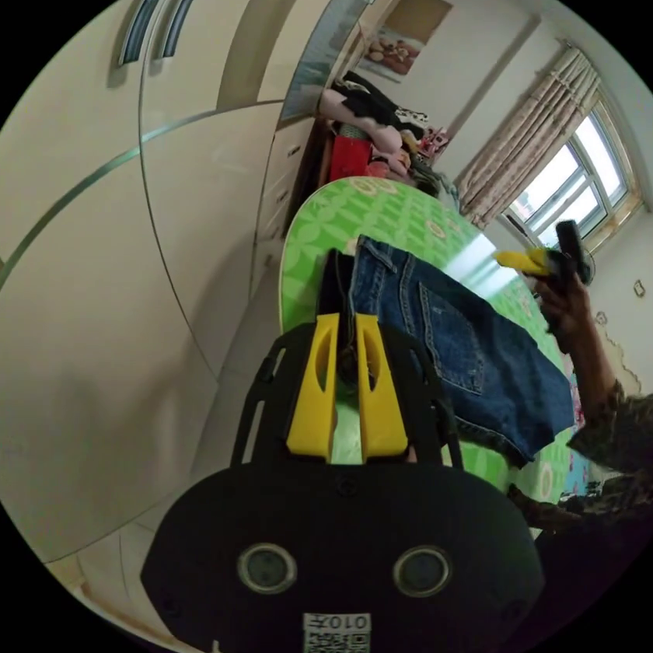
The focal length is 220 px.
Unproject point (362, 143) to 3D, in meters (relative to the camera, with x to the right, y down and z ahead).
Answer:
(0.154, -0.824, 0.770)

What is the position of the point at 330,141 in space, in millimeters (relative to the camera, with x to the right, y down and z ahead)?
(10, -891, 828)

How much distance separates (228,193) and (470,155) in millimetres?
2102

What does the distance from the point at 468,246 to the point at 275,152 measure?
0.66 m

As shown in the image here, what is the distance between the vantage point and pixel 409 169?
129.5cm

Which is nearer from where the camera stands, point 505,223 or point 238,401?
point 238,401

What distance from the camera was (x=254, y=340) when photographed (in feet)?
3.68

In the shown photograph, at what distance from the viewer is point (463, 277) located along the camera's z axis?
0.43 metres

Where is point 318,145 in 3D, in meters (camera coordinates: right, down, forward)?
(-0.055, -0.950, 0.919)

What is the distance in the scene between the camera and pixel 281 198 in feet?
2.83

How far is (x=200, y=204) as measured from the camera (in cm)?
30.5

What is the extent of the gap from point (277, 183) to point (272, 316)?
0.71 metres

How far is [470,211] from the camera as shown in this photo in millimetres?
1561

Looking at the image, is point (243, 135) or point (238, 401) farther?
point (238, 401)

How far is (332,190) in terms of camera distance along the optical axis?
1.367 ft

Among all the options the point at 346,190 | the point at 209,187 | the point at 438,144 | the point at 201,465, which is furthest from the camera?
the point at 438,144

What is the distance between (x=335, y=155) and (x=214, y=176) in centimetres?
78.5

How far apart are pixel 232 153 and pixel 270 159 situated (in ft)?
0.84

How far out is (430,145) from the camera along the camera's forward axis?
4.434ft

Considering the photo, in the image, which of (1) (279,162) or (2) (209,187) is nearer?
(2) (209,187)

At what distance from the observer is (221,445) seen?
830 millimetres

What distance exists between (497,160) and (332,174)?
1560mm

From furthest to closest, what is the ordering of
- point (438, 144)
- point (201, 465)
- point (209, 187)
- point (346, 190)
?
point (438, 144) > point (201, 465) > point (346, 190) > point (209, 187)
